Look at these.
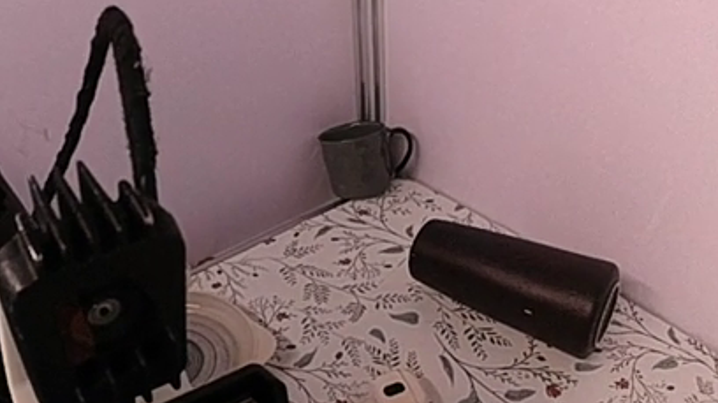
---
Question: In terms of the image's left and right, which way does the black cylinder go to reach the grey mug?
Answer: Left.

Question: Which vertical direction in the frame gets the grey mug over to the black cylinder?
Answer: Down.

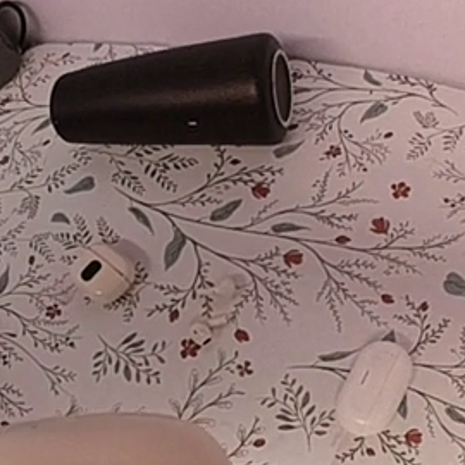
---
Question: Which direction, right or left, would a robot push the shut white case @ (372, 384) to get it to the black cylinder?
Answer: Left.

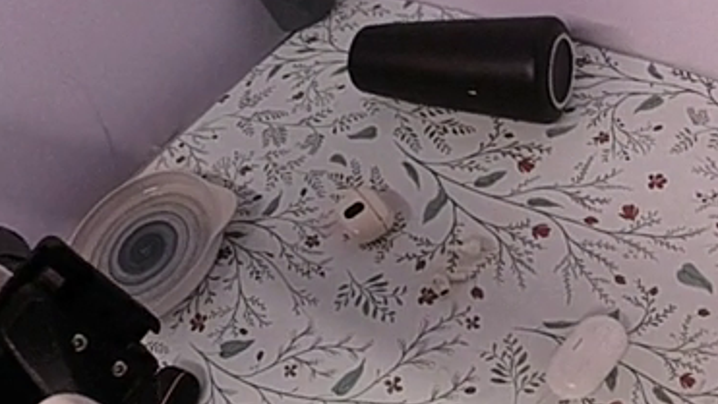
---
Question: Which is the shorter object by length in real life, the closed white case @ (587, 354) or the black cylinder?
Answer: The closed white case.

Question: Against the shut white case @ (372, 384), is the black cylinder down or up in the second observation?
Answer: Up.

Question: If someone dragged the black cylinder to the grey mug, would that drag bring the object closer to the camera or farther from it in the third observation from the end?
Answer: Farther.

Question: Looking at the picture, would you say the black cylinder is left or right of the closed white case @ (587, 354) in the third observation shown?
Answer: Left.

